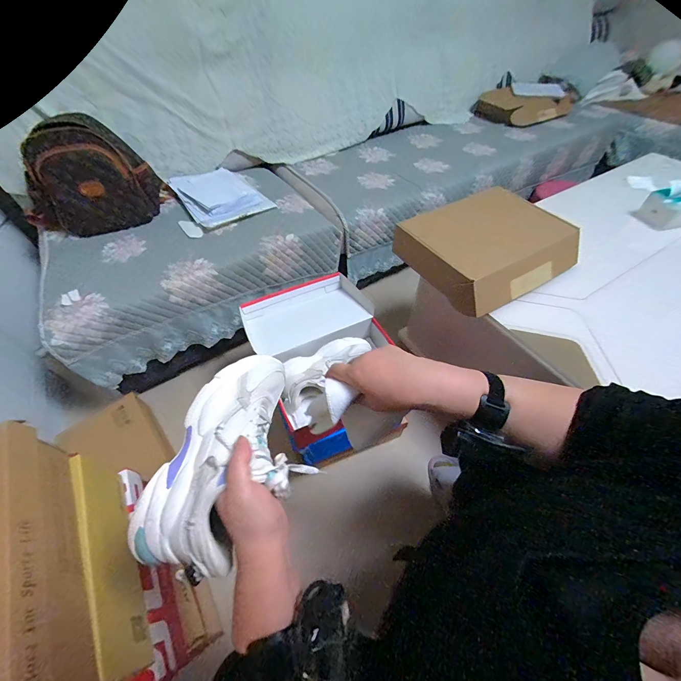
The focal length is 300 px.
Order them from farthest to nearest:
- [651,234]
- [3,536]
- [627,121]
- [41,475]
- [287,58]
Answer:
[627,121]
[287,58]
[651,234]
[41,475]
[3,536]

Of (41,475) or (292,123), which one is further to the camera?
(292,123)

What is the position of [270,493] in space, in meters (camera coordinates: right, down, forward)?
(-0.074, 0.160, 0.313)

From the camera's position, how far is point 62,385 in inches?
40.87

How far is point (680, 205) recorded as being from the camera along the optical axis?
0.780 meters

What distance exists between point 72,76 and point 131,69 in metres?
0.165

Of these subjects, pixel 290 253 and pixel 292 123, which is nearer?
pixel 290 253

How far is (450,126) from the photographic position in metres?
1.552

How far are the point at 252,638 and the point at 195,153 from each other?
1352 millimetres

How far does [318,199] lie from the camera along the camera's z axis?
3.583 feet

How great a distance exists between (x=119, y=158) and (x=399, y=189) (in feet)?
3.029

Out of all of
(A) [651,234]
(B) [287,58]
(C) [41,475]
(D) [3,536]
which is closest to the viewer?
(D) [3,536]

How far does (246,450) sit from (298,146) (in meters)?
1.319

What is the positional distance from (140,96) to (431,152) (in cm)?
111.4

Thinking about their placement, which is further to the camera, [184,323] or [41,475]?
[184,323]

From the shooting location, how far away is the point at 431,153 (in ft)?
4.358

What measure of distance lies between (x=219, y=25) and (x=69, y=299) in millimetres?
1098

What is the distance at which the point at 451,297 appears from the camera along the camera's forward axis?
2.228 feet

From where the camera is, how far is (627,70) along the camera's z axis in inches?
53.53

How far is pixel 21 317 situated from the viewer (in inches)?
38.56

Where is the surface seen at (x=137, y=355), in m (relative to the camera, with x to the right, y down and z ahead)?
(-0.602, 0.045, 0.885)

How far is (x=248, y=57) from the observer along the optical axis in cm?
112.5

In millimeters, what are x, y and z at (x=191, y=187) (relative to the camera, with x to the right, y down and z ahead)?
(-525, -538, 1052)
